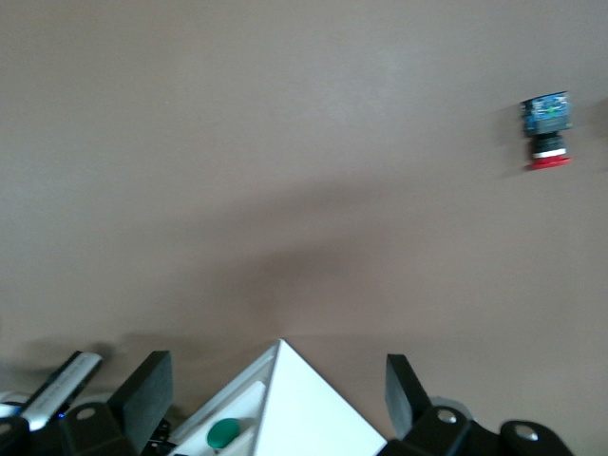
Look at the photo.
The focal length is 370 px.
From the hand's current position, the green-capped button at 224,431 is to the left.
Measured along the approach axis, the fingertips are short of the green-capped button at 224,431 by 27.7 centimeters.
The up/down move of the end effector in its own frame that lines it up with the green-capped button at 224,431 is 23.2 centimeters down.
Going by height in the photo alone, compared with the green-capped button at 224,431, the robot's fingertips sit higher.
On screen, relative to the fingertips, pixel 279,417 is lower.
